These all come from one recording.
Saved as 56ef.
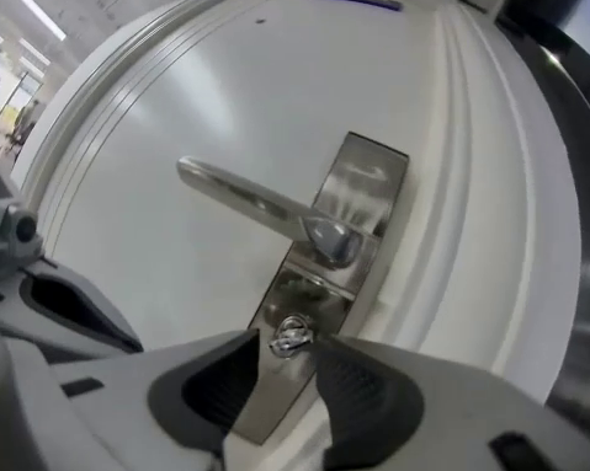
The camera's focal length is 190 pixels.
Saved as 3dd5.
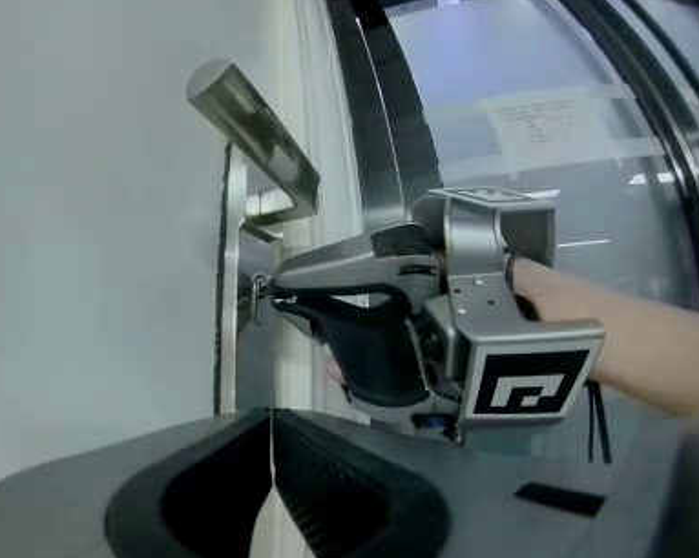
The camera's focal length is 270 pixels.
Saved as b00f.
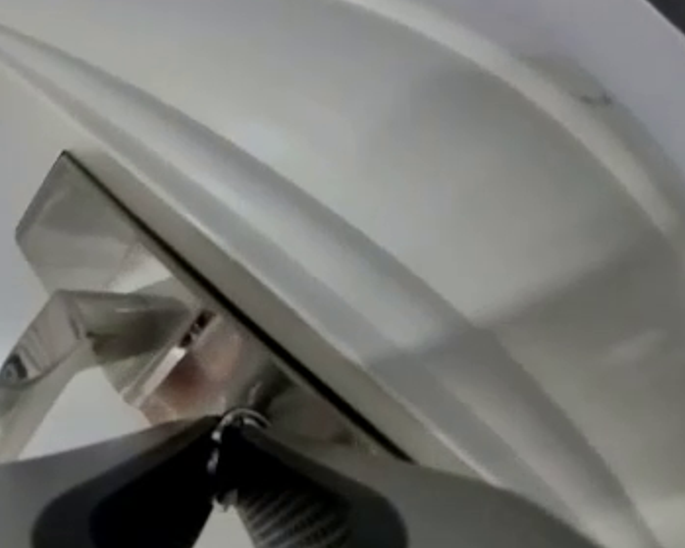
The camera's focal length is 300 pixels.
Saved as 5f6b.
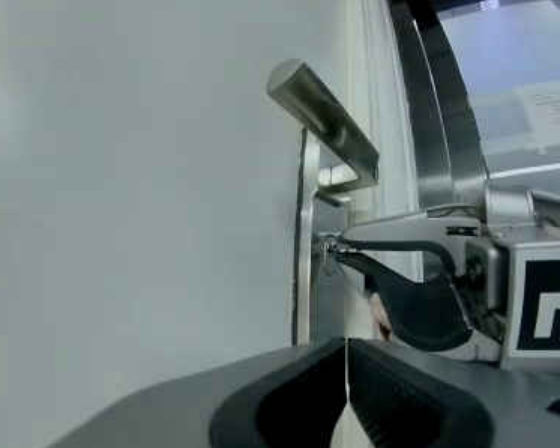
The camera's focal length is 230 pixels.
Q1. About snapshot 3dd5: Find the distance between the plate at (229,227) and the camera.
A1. 6.8 inches.

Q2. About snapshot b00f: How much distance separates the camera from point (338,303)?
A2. 3.7 inches.

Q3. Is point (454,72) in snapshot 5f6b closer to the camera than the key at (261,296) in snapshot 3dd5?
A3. No.

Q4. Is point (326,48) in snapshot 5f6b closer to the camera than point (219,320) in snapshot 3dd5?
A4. No.

